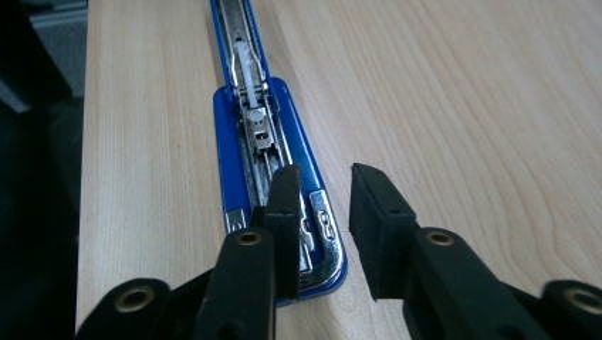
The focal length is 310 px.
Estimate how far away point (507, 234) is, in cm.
17.0
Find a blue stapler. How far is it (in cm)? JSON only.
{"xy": [261, 140], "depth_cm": 15.6}
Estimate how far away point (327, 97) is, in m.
0.21
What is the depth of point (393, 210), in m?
0.07
